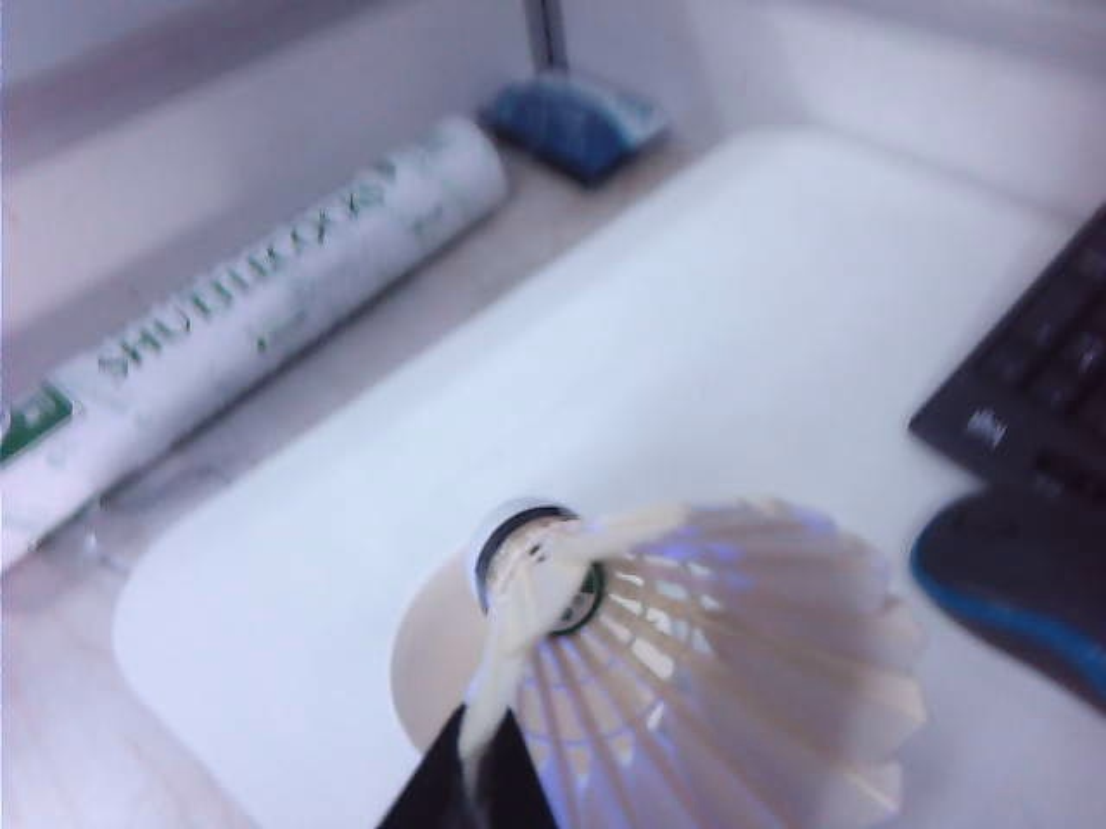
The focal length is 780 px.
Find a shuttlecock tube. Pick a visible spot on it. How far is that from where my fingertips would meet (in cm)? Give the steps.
Where the fingertips would meet: at (489, 717), depth: about 9.6 cm
Shuttlecock tube: at (242, 329), depth: about 44.5 cm
Ahead = object depth - fingertip depth = 44.5 - 9.6 = 34.9 cm
Right of the fingertips: about -17.2 cm
Down from the fingertips: about -8.4 cm
Straight-line distance = sqrt(ahead^2 + right^2 + down^2) = sqrt(34.9^2 + (-17.2)^2 + (-8.4)^2) = 39.8 cm
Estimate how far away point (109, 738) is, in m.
0.350
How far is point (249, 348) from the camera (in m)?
0.450
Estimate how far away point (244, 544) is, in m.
0.341
